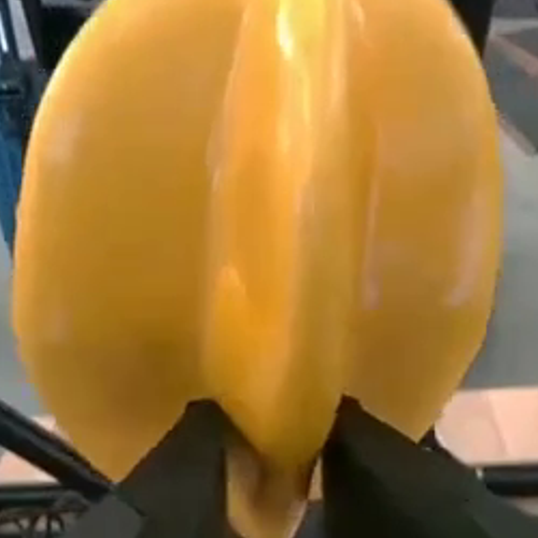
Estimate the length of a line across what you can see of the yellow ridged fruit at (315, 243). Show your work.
Real span ≈ 7.0 cm
Edges: (19, 213), (499, 263)
Apparent span = √((499 - 19)² + (263 - 213)²) = 483 px
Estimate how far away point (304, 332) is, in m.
0.086
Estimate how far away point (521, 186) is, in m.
3.186
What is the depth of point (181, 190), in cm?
9.4
